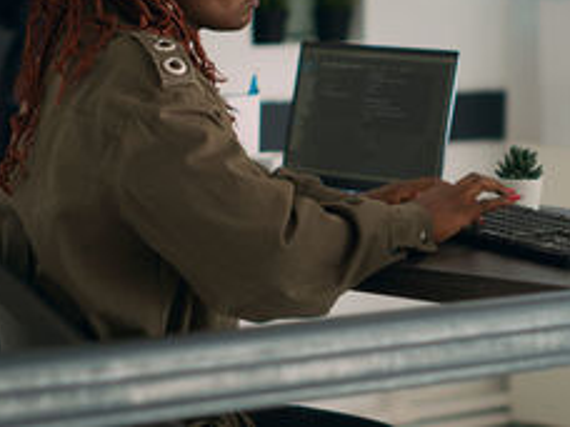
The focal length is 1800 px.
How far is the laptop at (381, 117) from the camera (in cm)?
290.6
